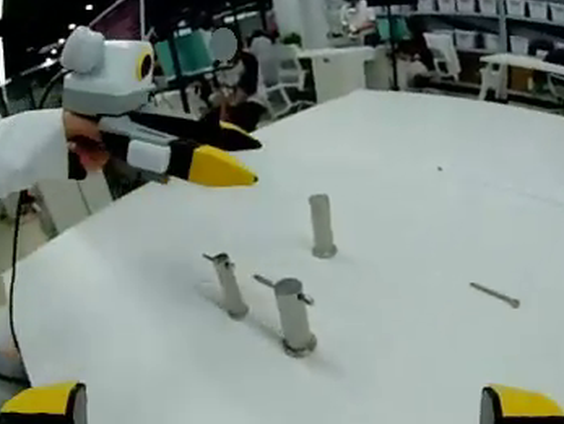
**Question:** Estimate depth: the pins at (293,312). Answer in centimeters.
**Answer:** Roughly 23.1cm from the viewpoint.

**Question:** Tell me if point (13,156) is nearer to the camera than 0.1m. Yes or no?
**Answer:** No.

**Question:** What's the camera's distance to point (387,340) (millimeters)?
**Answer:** About 248mm from the camera.

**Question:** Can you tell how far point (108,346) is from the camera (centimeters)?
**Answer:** It's roughly 28.2cm from the lens.

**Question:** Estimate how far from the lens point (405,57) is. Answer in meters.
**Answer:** Roughly 3.978m from the viewpoint.

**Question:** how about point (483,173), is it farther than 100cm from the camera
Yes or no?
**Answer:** No.

